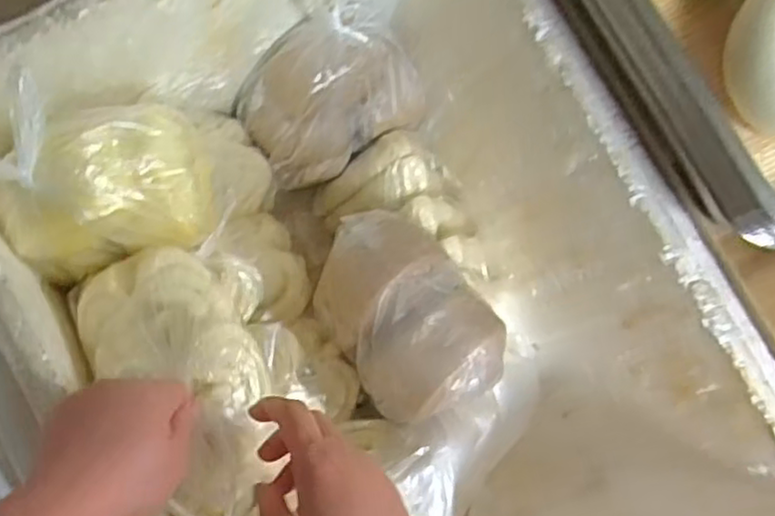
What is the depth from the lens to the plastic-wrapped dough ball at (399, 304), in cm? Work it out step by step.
Edges: (345, 218), (463, 400)
Real size parallel to the image plane: about 18.1 cm
Apparent size = sqrt((463 - 345)^2 + (400 - 218)^2) = 217 px
Focal length: about 690 px
Distance from the camera = focal length * real size / apparent size = 690 * 18.1 / 217 = 57.6 cm
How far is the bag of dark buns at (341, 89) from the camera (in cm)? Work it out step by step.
Edges: (251, 138), (400, 45)
Real size parallel to the image plane: about 16.0 cm
Apparent size = sqrt((400 - 251)^2 + (138 - 45)^2) = 176 px
Distance from the camera = focal length * real size / apparent size = 690 * 16.0 / 176 = 62.7 cm
